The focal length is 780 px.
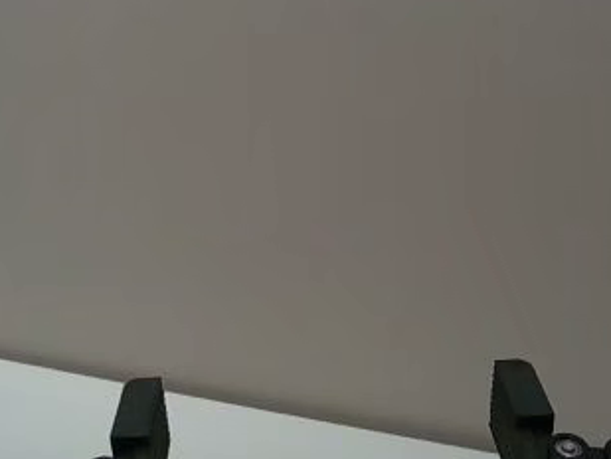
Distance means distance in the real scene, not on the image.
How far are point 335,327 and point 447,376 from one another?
0.072m

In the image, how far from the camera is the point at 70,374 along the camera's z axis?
0.505 meters

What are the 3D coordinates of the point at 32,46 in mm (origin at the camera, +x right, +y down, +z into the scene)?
(-150, -101, 423)

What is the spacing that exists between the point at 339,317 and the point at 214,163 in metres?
0.118

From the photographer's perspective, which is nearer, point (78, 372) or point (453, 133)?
point (453, 133)

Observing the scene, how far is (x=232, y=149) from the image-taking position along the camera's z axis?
16.69 inches

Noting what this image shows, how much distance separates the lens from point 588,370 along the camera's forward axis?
1.440ft

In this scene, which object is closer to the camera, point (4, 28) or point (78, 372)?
point (4, 28)

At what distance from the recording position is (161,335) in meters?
0.499

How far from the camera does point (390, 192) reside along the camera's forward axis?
0.415 meters

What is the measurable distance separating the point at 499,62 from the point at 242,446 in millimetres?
256

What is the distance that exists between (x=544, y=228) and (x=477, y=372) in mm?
101

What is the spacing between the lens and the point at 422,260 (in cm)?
43.3

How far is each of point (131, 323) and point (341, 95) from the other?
0.211 m

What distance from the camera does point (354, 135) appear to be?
40.2cm

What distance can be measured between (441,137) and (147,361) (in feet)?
0.807

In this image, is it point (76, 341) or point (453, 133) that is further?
point (76, 341)

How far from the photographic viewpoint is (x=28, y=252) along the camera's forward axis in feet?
1.613

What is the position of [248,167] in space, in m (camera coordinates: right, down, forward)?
(-0.031, -0.035, 0.428)

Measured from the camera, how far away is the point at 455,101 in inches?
14.91

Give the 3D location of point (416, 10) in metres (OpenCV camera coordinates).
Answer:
(0.052, -0.103, 0.361)
